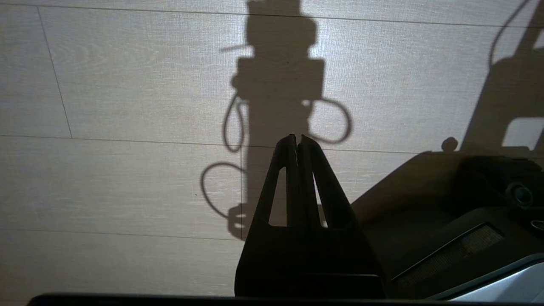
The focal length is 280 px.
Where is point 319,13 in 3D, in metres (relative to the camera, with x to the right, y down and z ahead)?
(0.066, -0.198, 0.383)

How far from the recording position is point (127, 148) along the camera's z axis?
0.470 metres

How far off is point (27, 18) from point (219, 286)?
0.567m

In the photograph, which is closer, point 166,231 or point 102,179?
point 102,179

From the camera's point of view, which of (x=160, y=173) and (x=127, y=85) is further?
(x=160, y=173)

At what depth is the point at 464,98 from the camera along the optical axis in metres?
0.425

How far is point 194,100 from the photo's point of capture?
0.433 m

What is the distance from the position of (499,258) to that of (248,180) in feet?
1.137

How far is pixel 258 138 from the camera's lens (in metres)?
0.456

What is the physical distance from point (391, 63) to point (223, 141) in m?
0.284

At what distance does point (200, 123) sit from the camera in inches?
17.62

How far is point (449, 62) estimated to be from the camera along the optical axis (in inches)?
15.94

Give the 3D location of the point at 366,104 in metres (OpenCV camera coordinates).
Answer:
(0.146, -0.081, 0.431)

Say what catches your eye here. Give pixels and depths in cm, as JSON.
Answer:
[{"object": "floor", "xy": [127, 85], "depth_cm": 42.7}]

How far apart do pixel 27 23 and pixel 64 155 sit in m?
0.208

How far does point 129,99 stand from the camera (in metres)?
0.436

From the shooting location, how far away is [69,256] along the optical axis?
57.7 centimetres
